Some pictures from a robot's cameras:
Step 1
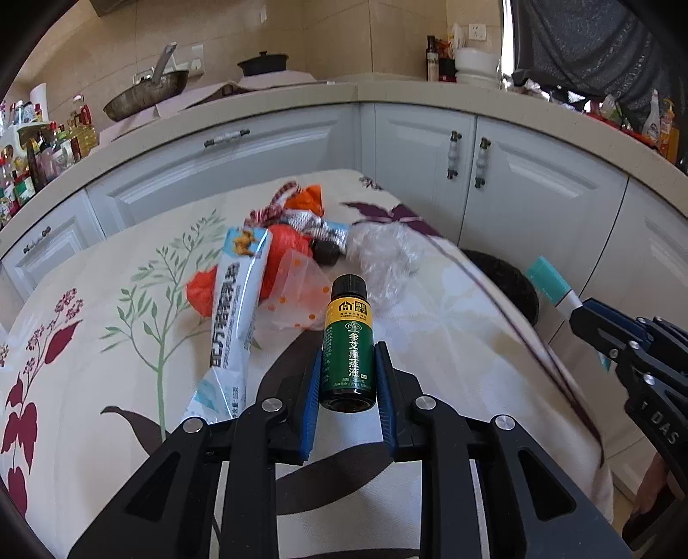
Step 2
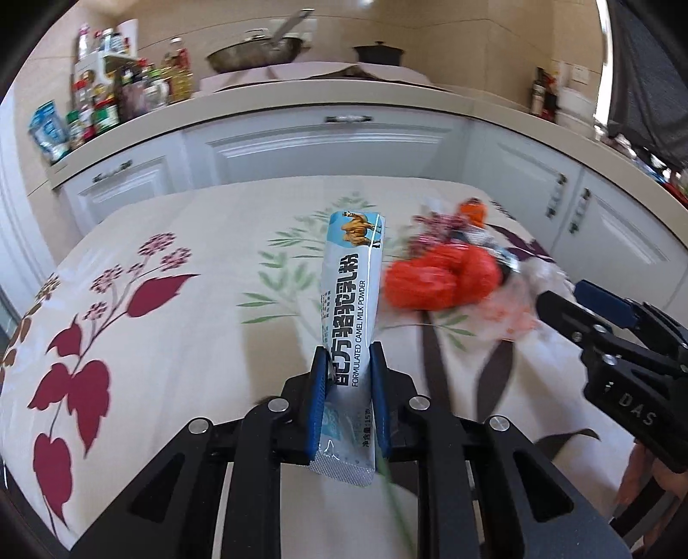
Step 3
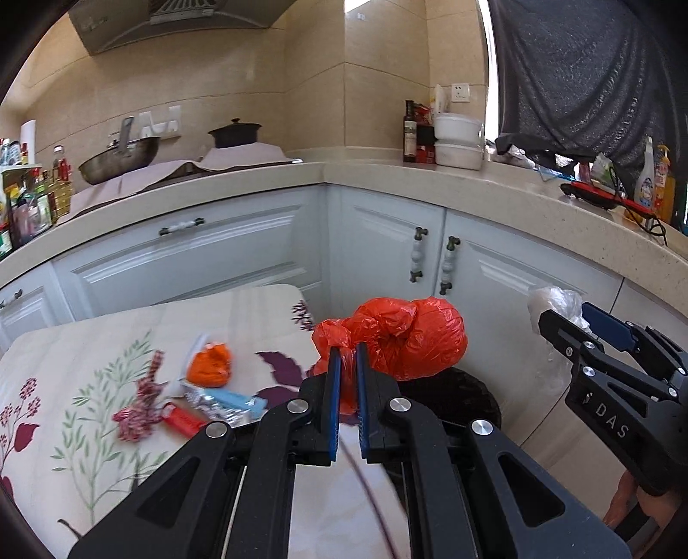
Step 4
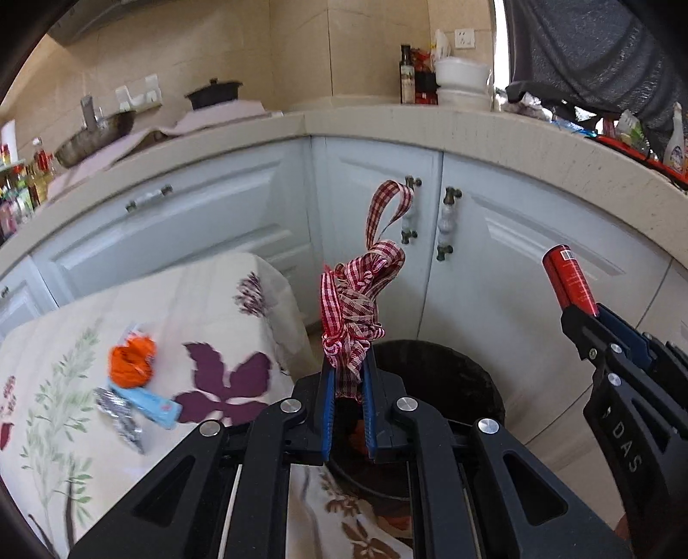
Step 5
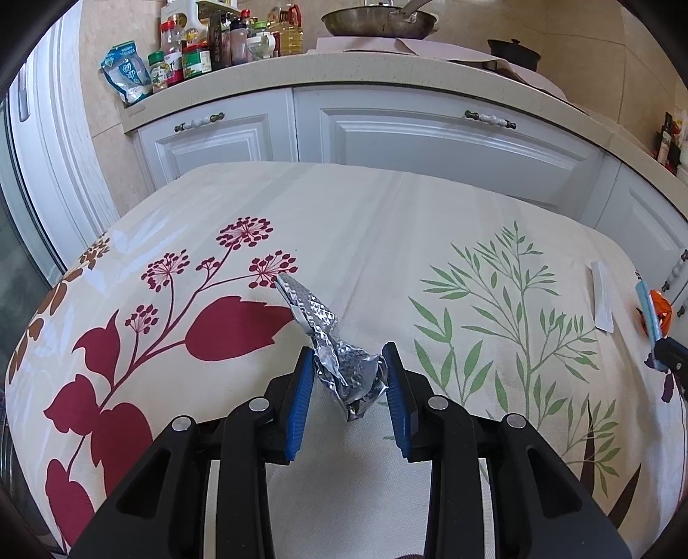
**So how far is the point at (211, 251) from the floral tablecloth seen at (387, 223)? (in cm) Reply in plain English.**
Going straight from the point at (211, 251) to the floral tablecloth seen at (387, 223) covers 16.4 cm.

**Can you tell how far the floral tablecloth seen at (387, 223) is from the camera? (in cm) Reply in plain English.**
Along the camera's viewing axis, the floral tablecloth seen at (387, 223) is 23.8 cm out.

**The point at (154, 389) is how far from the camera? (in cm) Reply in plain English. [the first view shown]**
The photo places the point at (154, 389) at a depth of 13.5 cm.

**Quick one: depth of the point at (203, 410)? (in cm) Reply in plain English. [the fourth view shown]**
The distance between the lens and the point at (203, 410) is 15.9 cm.

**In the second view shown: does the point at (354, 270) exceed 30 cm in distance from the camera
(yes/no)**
No.

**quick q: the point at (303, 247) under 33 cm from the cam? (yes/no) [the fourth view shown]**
No.

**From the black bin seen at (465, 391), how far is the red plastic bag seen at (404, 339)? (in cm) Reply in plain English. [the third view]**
The Euclidean distance from the black bin seen at (465, 391) to the red plastic bag seen at (404, 339) measures 43.7 cm.

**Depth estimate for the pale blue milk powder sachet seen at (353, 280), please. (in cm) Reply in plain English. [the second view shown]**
The distance between the lens and the pale blue milk powder sachet seen at (353, 280) is 12.0 cm.

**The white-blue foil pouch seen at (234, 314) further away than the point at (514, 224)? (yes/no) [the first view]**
No.

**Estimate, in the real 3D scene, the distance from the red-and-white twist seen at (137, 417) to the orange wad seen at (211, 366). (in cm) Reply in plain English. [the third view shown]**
Straight-line distance, the red-and-white twist seen at (137, 417) to the orange wad seen at (211, 366): 9.4 cm.

